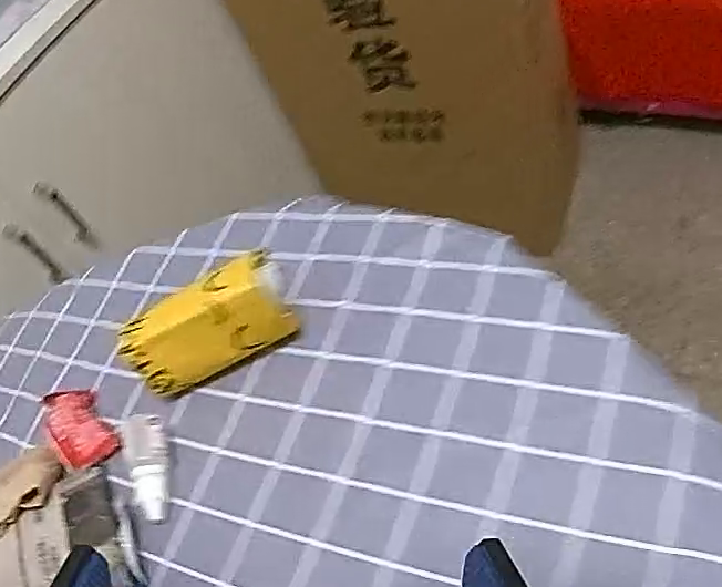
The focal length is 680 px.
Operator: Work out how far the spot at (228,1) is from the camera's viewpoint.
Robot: About 40.8 inches from the camera.
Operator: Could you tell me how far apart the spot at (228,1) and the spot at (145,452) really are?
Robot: It's about 35.4 inches.
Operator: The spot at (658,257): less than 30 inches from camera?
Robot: no
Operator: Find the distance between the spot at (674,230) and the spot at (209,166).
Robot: About 33.5 inches.
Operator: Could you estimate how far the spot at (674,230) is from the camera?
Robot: 47.4 inches or so.
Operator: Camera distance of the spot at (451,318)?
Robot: About 14.2 inches.
